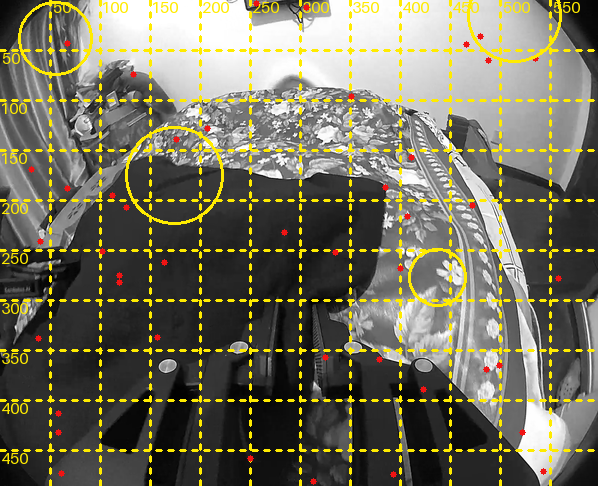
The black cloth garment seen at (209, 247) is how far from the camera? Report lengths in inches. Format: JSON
{"answer_in": 5.2}

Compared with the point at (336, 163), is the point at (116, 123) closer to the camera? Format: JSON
{"answer": false}

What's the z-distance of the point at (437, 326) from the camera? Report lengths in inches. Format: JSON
{"answer_in": 4.1}

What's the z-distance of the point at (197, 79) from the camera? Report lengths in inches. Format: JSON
{"answer_in": 42.2}

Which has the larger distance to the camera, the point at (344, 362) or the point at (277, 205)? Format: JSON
{"answer": "point at (277, 205)"}

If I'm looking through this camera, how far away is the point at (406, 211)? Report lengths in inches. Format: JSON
{"answer_in": 6.3}

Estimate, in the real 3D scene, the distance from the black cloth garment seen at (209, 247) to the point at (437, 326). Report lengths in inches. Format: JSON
{"answer_in": 5.4}

